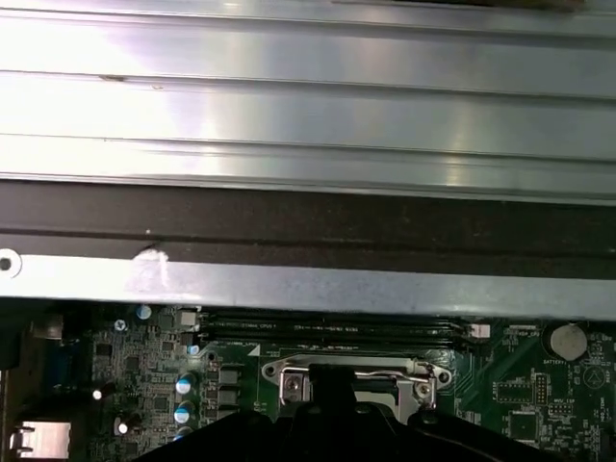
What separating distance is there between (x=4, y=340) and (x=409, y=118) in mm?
241

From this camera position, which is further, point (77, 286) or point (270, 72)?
point (270, 72)

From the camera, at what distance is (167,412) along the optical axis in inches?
8.00

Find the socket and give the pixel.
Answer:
[356,377]

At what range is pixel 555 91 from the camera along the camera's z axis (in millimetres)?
238

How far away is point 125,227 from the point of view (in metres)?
0.059

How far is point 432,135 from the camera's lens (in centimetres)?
23.8

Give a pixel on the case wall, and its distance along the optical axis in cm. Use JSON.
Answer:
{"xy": [308, 279], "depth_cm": 6.0}

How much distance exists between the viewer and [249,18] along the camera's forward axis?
0.239 meters

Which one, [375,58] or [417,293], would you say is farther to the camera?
[375,58]

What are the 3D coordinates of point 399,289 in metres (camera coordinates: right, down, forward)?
(0.015, 0.008, 0.060)

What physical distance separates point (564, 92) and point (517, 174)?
0.060 metres

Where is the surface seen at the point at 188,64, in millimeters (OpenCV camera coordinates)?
(-75, -107, 238)

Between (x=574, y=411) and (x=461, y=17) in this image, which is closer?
(x=574, y=411)

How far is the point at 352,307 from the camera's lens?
60 millimetres

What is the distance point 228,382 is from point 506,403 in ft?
0.497

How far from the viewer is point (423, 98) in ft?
0.781

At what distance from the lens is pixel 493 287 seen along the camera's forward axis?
61 millimetres

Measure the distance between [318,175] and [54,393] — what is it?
188 mm
